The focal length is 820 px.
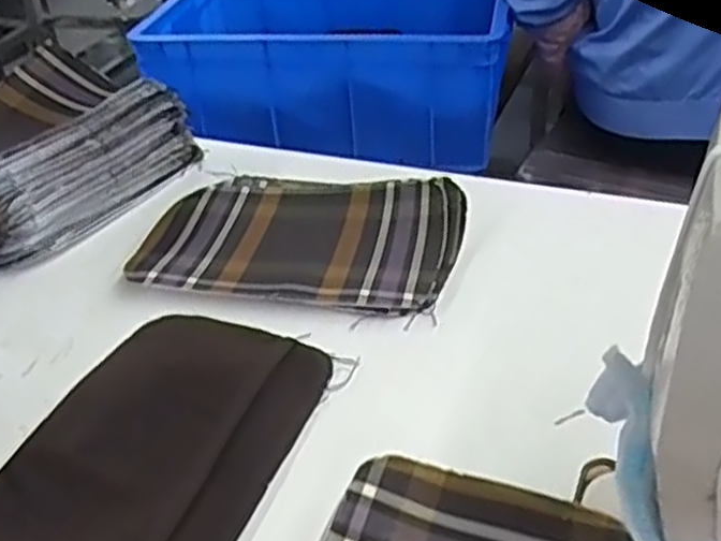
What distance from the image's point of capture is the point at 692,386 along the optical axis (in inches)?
7.12

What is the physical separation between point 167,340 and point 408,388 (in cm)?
14.4

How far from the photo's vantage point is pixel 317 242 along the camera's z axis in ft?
1.815

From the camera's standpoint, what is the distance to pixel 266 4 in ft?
4.735

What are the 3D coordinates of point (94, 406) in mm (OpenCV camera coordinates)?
(-143, 73, 436)

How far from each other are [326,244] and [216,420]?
174 millimetres

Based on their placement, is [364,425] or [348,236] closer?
[364,425]

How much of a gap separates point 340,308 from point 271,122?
737mm

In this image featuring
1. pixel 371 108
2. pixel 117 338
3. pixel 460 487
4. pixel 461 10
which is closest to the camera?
pixel 460 487

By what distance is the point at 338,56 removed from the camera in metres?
1.117

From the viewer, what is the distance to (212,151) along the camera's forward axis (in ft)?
2.234

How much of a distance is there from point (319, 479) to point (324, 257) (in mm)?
187

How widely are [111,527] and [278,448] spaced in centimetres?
8.6

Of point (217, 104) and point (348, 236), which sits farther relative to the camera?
point (217, 104)

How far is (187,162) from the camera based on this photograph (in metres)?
0.656

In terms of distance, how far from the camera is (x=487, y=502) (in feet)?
1.188

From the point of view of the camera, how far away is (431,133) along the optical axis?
1.133 m

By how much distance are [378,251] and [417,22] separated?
0.967 metres

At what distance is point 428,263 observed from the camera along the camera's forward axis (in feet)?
1.701

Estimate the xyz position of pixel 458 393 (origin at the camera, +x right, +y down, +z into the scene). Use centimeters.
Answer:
(5.4, 6.7, 44.6)

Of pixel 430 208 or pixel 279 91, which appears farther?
pixel 279 91

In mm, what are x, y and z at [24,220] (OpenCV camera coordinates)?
(-223, -33, 536)

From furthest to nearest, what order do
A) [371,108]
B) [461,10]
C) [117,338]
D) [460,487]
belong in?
[461,10], [371,108], [117,338], [460,487]
